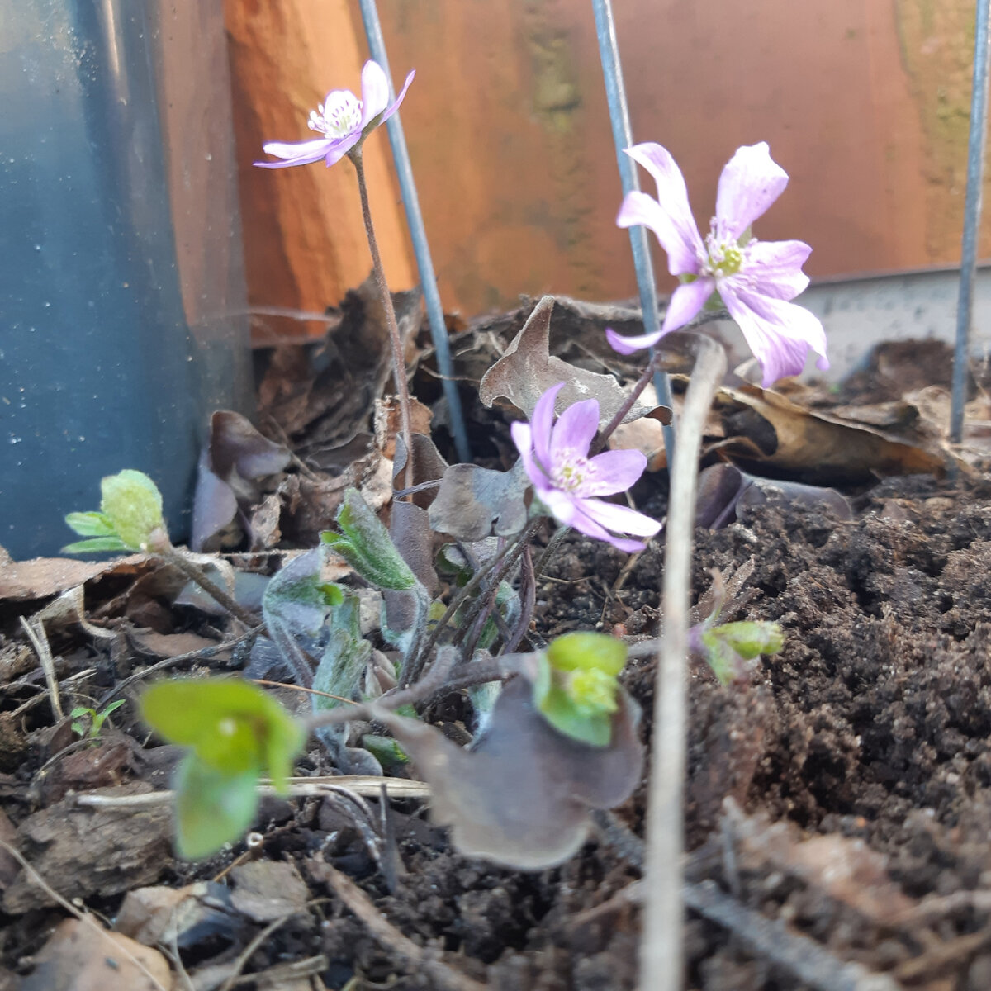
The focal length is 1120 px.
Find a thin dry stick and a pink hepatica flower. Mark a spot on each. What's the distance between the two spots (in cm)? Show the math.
Thin dry stick: pixel (263, 792), depth ≈ 14.5 cm
Pink hepatica flower: pixel (728, 258), depth ≈ 14.6 cm
Gap across the image ≈ 9.2 cm
Depth gap = 14.6 - 14.5 = 0.1 cm
Distance = √(gap across the image² + depth gap²) = √(9.2² + 0.1²) = 9.2 cm
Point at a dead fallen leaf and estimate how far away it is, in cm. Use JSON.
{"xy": [521, 779], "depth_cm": 12.9}
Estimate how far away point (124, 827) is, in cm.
15.0
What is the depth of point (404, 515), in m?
0.171
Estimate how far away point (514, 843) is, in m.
0.122
